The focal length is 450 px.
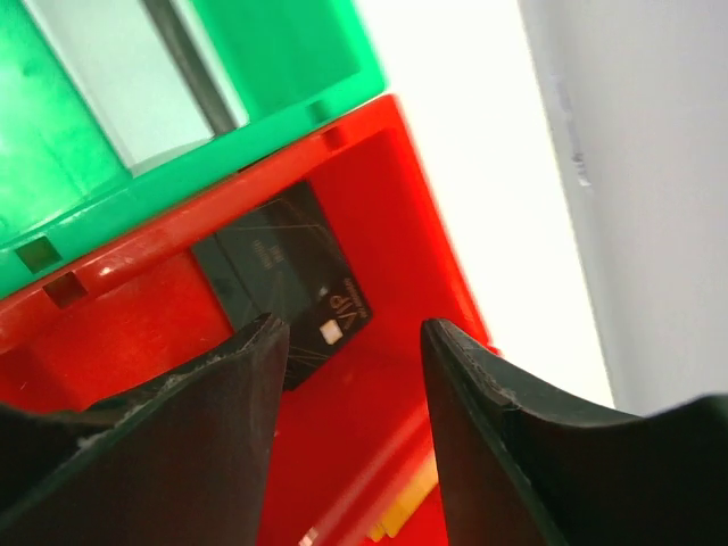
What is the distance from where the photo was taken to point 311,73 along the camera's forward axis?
0.560 ft

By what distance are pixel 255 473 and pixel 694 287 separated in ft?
1.39

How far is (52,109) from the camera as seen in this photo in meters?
0.16

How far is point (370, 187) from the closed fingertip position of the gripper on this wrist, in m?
0.07

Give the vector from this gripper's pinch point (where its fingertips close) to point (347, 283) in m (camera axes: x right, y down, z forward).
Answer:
(-0.005, -0.011, 0.086)

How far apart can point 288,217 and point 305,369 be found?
7.6 centimetres

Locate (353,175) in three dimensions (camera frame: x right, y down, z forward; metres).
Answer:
(-0.003, -0.040, 0.192)

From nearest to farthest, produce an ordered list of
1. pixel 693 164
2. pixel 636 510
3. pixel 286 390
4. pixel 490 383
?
1. pixel 636 510
2. pixel 490 383
3. pixel 286 390
4. pixel 693 164

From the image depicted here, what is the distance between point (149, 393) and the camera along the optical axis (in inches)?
3.14

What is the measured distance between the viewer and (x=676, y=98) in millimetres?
330

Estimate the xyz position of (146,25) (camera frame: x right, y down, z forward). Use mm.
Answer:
(-85, -97, 175)

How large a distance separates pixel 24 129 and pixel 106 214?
81 mm

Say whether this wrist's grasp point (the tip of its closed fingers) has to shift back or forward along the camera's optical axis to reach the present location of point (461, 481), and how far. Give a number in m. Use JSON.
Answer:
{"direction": "back", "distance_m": 0.055}

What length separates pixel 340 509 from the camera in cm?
15.7

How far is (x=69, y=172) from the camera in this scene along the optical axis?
6.44 inches

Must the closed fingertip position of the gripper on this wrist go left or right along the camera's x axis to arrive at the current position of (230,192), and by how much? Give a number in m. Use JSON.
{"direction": "left", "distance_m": 0.035}

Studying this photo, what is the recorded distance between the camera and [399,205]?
180 mm

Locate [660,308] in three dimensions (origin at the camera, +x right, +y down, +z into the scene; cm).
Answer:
(28.3, 3.7, 41.9)

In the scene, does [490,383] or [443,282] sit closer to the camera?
[490,383]

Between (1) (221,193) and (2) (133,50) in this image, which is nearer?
(1) (221,193)

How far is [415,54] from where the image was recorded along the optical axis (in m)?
0.27

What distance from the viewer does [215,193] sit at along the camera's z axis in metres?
0.12

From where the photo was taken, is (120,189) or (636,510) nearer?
(636,510)

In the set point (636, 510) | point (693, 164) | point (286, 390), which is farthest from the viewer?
point (693, 164)

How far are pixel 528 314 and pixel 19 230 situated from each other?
332 millimetres

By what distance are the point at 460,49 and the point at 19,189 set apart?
0.864 ft

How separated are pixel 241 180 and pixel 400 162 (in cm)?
6.4
